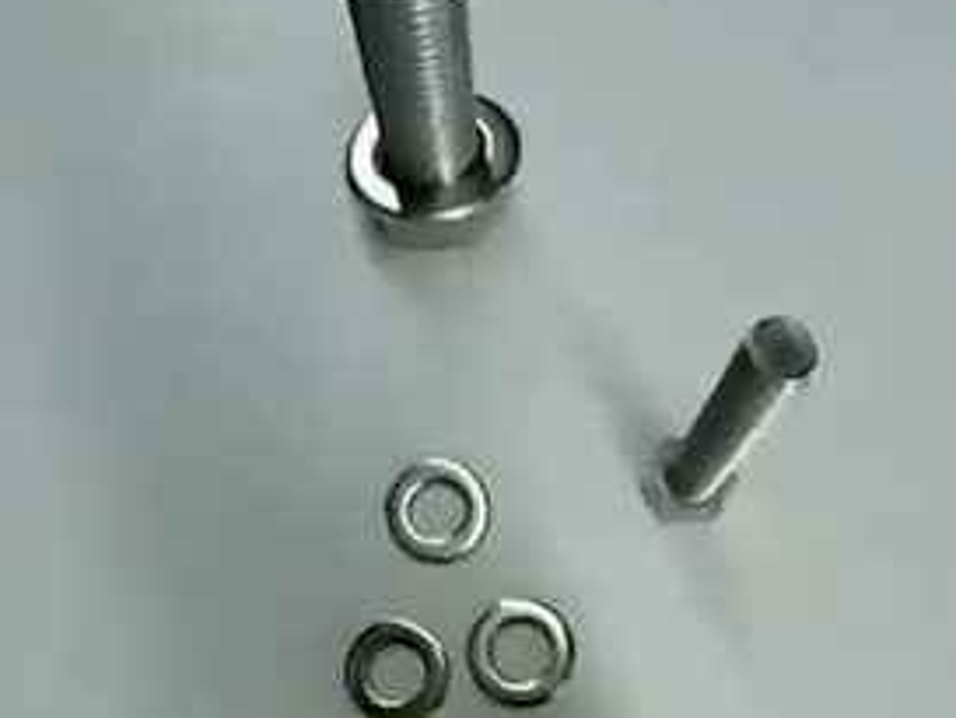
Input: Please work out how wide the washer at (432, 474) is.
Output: 2.0 cm.
